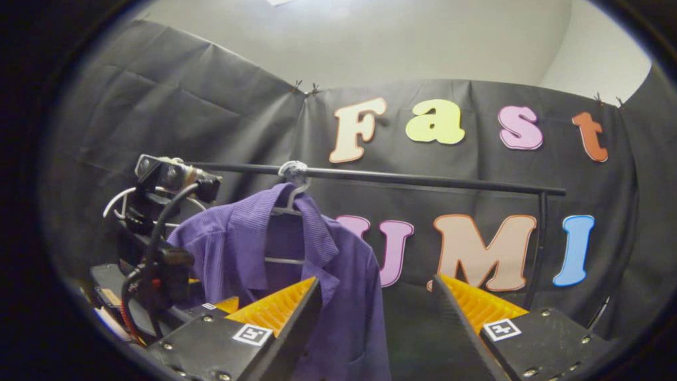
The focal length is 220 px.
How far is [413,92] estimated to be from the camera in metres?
0.883

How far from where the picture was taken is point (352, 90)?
108.5 cm

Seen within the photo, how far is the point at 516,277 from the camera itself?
1.475ft

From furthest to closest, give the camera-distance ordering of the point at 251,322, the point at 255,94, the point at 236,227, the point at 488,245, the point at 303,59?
1. the point at 303,59
2. the point at 255,94
3. the point at 488,245
4. the point at 236,227
5. the point at 251,322

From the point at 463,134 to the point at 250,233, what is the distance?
0.791m

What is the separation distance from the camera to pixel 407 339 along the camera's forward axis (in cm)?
54.5

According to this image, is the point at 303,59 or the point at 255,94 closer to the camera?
the point at 255,94

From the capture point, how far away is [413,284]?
1.997ft

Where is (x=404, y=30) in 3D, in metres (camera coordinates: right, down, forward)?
(0.314, -1.026, 0.836)

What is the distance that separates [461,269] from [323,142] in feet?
2.783

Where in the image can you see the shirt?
[345,306]

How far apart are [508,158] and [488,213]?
0.836 feet

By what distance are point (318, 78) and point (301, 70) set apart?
14.7cm

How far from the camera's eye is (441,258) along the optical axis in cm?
58.0

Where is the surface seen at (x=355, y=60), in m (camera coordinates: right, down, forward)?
(0.067, -0.899, 1.084)

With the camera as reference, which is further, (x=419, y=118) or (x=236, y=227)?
(x=419, y=118)

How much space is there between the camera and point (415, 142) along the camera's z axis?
2.558 feet

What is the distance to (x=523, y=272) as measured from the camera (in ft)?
1.440
